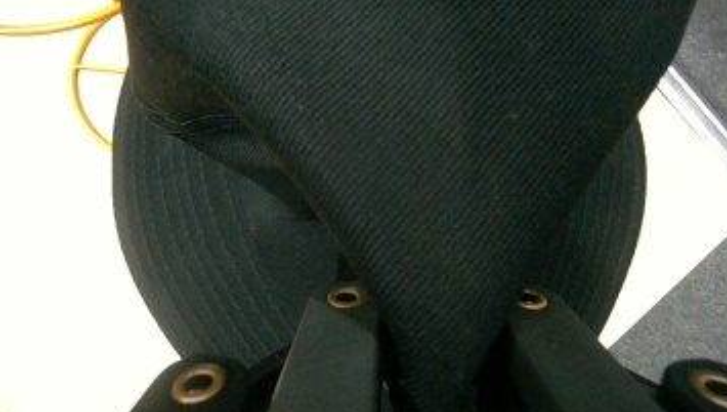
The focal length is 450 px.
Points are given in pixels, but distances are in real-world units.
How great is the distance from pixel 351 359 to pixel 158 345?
330 millimetres

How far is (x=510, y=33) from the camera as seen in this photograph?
0.066 meters

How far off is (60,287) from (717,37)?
5.199 ft

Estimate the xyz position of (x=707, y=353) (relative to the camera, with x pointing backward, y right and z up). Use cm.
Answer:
(-108.0, 84.7, -36.3)

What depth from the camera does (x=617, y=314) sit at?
376mm

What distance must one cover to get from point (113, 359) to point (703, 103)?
1.435 m

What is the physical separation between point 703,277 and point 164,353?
50.85 inches

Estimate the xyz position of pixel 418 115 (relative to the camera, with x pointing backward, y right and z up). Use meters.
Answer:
(-0.067, 0.008, 0.014)

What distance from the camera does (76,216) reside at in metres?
0.356

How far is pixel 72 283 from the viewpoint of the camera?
1.131ft

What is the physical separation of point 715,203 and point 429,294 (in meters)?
0.462

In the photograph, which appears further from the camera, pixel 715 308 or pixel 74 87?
pixel 715 308

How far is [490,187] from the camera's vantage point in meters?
0.067

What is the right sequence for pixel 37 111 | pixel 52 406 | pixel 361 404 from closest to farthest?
pixel 361 404 → pixel 52 406 → pixel 37 111

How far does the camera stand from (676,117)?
1.367 ft

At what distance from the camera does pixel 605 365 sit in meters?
0.062

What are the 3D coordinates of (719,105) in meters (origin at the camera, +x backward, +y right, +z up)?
(-1.179, 0.955, 0.269)

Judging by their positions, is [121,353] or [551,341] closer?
[551,341]

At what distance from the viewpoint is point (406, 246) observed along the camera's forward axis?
0.068 m

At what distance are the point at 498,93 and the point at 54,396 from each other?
393mm

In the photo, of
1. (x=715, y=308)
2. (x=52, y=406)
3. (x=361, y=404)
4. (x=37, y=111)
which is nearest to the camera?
(x=361, y=404)

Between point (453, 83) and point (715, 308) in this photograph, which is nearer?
point (453, 83)

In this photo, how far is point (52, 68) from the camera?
37.7cm
